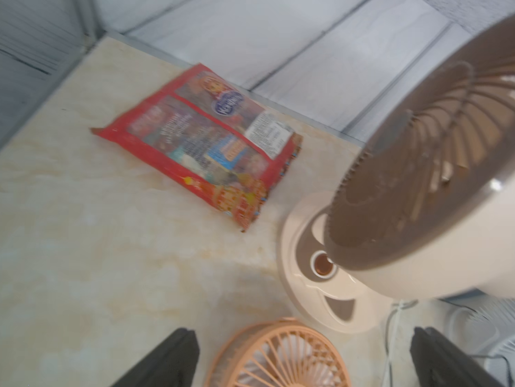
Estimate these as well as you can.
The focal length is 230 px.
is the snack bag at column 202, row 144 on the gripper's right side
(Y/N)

N

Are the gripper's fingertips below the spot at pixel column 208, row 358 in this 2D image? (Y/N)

N.

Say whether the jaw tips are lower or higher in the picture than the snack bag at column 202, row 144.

The jaw tips are lower in the picture.

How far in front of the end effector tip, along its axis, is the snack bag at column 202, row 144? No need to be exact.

About 10 in, forward only.

